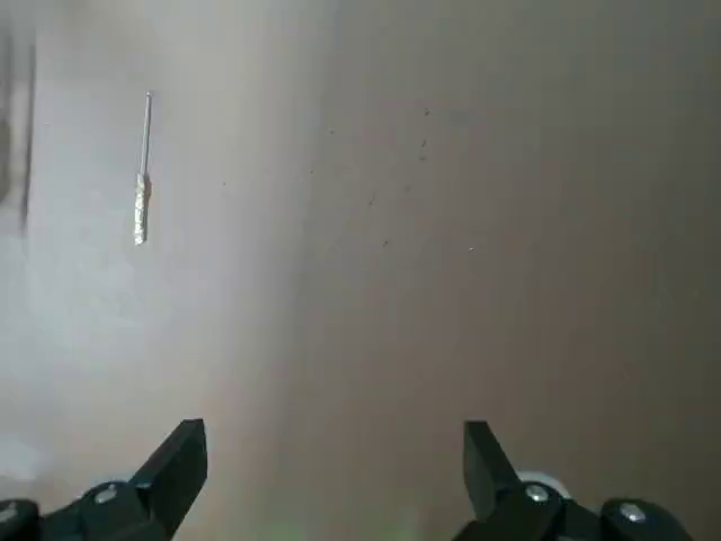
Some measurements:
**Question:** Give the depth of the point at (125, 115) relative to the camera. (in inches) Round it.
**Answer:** 22 in.

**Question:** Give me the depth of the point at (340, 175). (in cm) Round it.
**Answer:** 57 cm.

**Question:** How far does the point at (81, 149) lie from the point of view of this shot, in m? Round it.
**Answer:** 0.57 m.

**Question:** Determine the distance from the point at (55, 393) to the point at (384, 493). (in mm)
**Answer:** 494 mm.

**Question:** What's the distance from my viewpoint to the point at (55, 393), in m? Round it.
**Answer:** 0.62 m.

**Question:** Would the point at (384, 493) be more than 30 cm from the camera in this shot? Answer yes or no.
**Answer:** Yes.

